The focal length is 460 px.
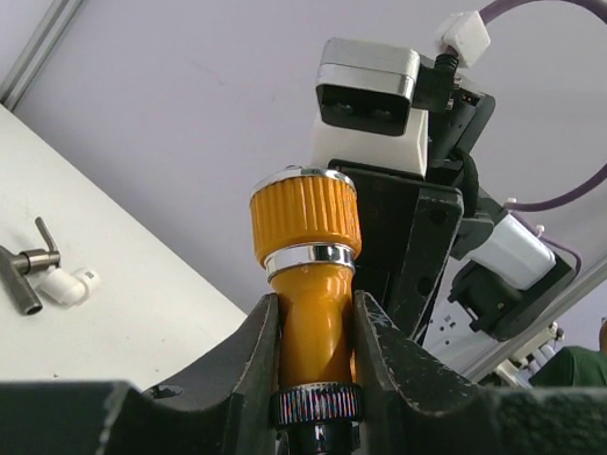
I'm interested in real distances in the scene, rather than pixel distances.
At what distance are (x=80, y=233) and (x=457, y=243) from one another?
598 millimetres

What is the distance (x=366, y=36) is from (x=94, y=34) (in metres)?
0.479

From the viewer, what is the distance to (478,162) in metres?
0.790

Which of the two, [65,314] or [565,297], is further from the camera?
[565,297]

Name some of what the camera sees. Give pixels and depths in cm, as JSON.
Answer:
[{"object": "dark grey-brown faucet", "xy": [14, 274], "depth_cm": 54.4}]

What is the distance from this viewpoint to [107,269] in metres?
0.694

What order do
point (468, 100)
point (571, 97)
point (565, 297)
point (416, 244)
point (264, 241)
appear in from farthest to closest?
point (565, 297)
point (571, 97)
point (468, 100)
point (416, 244)
point (264, 241)

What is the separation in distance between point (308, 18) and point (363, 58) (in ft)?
2.138

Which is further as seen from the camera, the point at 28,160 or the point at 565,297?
the point at 565,297

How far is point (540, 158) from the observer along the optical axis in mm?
778

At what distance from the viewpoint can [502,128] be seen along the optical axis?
2.532 feet

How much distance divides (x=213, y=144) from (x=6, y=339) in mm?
475

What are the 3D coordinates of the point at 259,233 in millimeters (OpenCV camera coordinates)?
(-14, 2, 152)

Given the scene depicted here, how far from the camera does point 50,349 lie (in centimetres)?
51.9

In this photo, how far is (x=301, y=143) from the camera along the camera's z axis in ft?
2.730

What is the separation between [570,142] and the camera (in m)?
0.765

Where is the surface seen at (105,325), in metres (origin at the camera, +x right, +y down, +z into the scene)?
(-0.260, 0.129, 0.604)

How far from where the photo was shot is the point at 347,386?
0.397 feet
